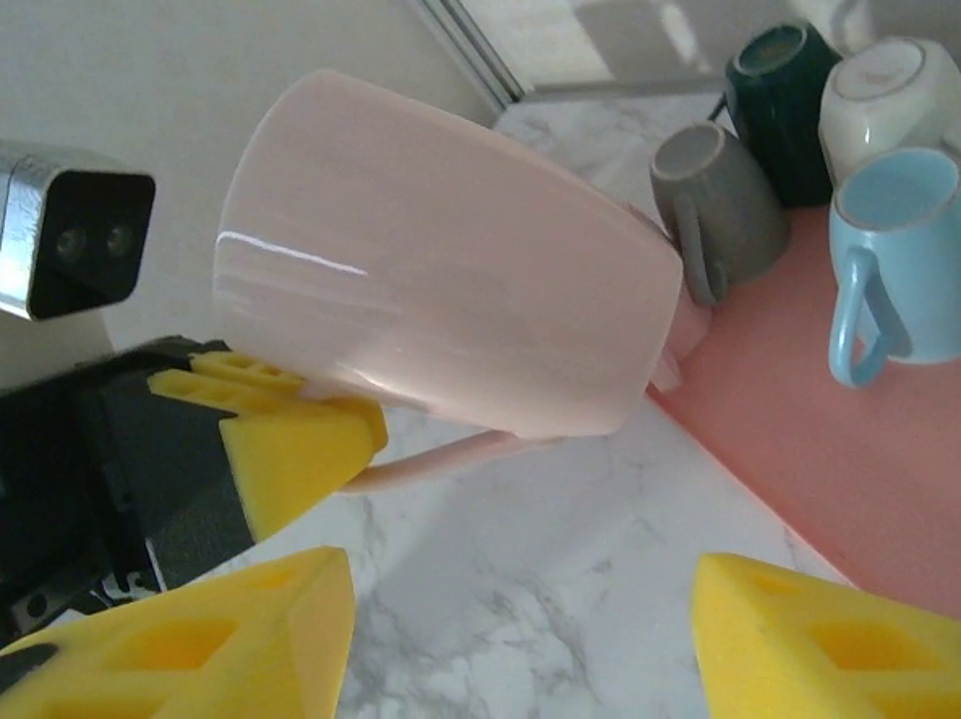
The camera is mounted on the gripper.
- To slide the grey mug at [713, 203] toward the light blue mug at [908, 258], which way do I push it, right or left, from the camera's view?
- right
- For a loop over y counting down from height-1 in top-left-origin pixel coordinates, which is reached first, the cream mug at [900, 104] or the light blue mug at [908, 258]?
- the light blue mug
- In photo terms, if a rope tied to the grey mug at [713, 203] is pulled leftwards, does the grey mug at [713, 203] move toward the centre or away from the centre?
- toward the centre
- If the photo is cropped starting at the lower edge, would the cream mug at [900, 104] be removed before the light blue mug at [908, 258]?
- no
